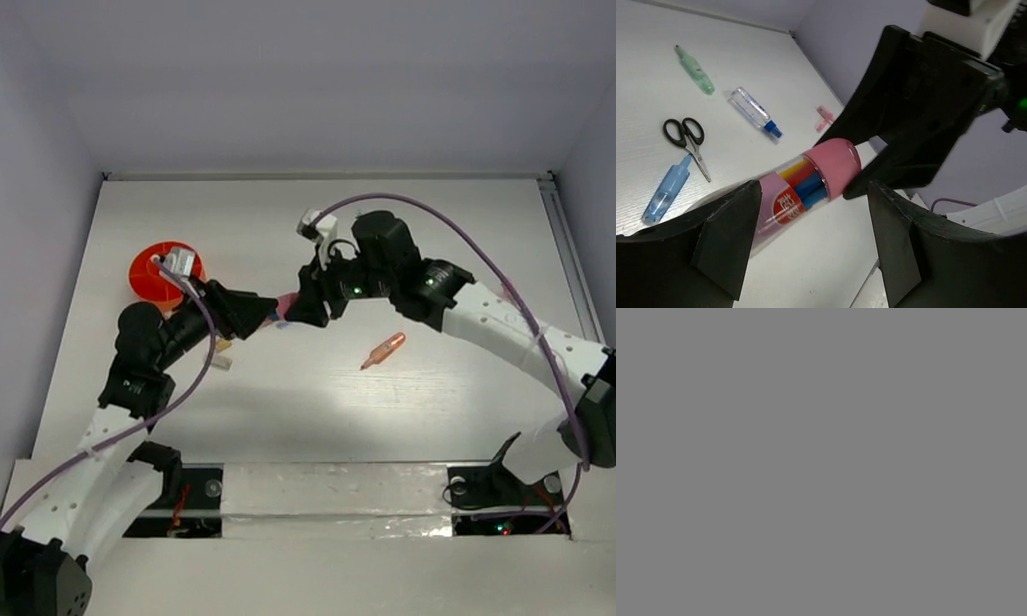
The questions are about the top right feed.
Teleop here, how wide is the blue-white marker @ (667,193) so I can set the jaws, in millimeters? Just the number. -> 25
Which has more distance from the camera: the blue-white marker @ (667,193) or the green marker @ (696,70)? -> green marker
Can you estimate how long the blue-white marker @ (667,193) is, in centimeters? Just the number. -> 11.3
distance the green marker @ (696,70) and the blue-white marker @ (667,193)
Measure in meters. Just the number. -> 0.263
